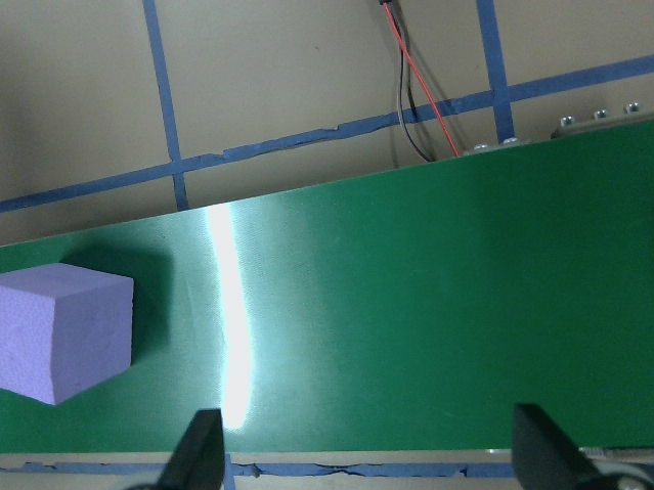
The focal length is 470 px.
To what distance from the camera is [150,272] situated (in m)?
0.297

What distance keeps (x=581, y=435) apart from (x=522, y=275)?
0.268ft

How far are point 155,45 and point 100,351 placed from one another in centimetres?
23.1

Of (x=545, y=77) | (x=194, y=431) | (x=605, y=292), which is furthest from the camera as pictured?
(x=545, y=77)

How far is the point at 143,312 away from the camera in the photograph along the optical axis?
30.1cm

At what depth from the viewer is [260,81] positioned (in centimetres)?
34.0

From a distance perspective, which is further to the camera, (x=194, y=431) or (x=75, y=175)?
(x=75, y=175)

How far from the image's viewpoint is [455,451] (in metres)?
0.317

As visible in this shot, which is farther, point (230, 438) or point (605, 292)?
point (230, 438)

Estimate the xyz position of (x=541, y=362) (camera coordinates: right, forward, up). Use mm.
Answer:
(105, 231, -58)

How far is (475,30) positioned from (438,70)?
0.104 feet

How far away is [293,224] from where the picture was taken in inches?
10.46

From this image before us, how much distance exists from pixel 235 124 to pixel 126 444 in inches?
9.12

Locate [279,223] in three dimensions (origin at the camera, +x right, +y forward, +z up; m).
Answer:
(-0.027, 0.268, 0.012)

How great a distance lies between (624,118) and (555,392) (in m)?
0.133

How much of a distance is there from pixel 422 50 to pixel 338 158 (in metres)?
0.088

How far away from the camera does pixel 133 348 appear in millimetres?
305

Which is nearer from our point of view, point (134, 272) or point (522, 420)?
point (522, 420)

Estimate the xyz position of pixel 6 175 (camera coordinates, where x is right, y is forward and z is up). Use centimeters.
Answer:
(-28.2, 41.8, 6.1)

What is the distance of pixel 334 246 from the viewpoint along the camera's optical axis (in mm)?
259

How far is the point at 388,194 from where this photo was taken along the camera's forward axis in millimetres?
248

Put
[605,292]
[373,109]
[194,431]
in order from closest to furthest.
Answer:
1. [194,431]
2. [605,292]
3. [373,109]

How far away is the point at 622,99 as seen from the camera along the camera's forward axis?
0.897 feet
